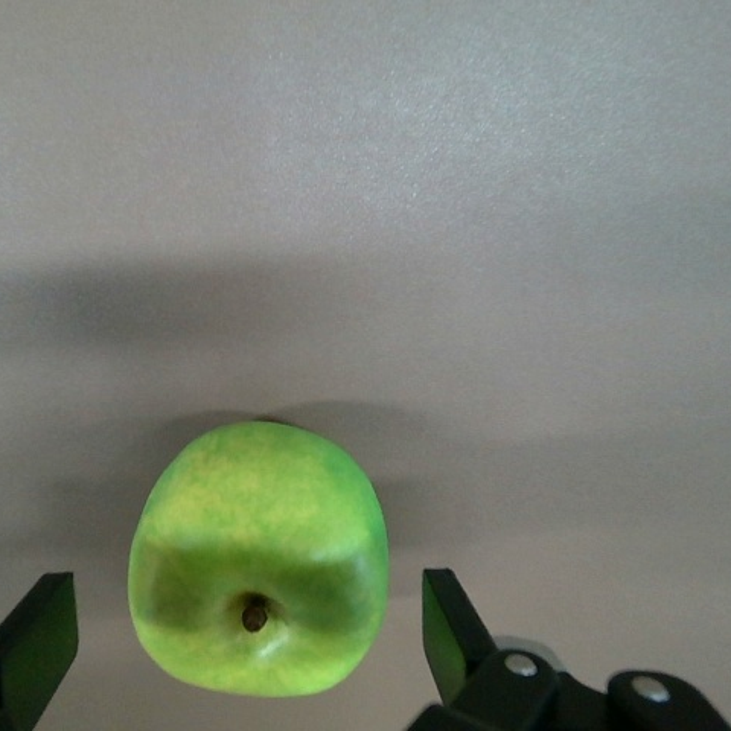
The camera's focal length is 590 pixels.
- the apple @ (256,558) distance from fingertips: 2 centimeters
